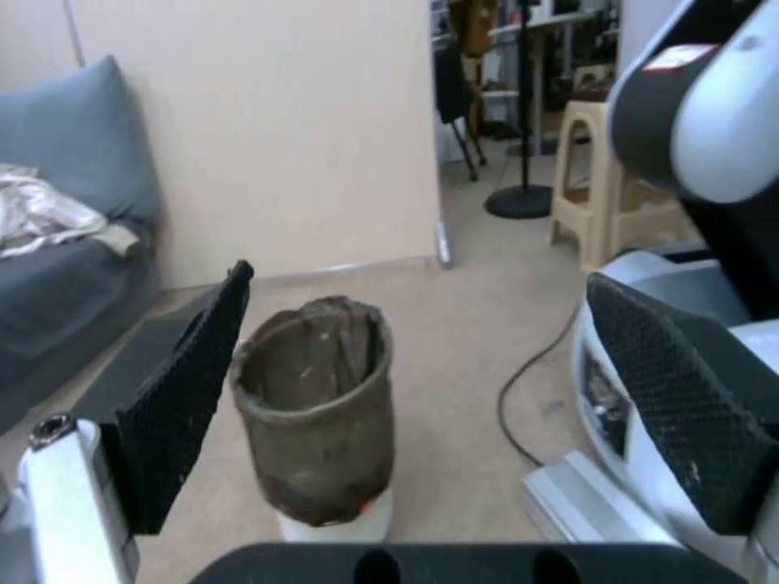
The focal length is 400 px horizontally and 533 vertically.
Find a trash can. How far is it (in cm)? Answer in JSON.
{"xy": [309, 375], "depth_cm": 72.2}
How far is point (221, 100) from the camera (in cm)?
144.8
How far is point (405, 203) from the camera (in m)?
1.541
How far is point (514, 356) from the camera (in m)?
0.995
